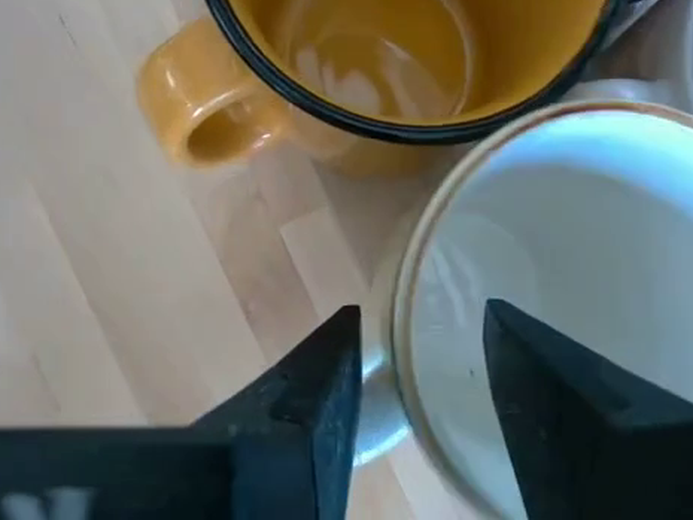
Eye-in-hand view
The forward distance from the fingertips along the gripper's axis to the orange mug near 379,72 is 4.7 in.
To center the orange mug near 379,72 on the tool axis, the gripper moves 0.3 in to the left and 2.2 in up.
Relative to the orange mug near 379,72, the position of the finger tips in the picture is lower.
